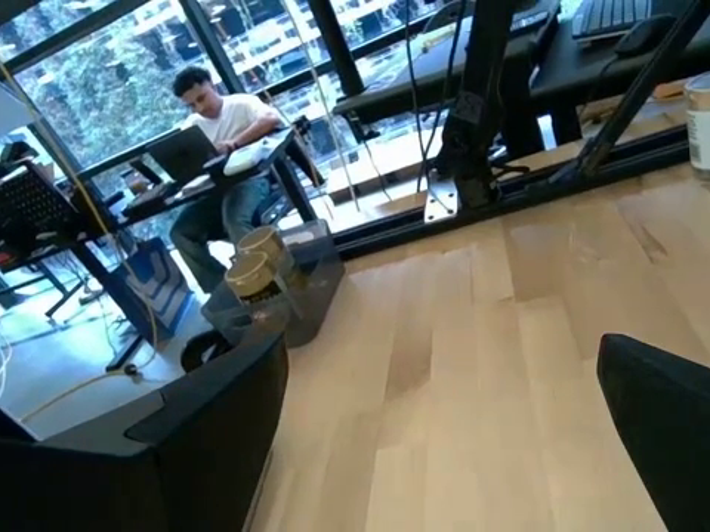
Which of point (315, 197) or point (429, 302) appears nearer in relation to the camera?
point (429, 302)

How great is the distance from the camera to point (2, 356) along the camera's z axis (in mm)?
3792

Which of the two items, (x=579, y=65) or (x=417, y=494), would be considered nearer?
(x=417, y=494)

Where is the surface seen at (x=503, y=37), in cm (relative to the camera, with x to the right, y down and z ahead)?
(16.9, -26.0, 53.4)

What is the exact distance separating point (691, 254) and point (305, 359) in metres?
0.433

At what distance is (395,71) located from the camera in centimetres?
106.7

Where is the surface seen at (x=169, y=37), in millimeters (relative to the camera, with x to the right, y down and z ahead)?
(-1288, -1592, 3421)

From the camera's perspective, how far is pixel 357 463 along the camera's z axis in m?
0.420

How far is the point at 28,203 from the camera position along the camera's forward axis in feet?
7.327

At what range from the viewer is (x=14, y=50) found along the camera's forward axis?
11.511ft

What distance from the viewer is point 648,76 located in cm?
55.0

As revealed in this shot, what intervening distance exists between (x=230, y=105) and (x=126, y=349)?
156.7 cm

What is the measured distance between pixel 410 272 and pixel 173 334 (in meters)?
2.582

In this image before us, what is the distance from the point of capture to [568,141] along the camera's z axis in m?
0.898

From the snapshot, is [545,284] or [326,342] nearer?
[545,284]

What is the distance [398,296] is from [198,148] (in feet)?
6.674

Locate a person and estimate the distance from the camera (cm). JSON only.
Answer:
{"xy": [228, 120], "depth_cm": 255.2}

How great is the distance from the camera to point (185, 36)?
342.0 centimetres
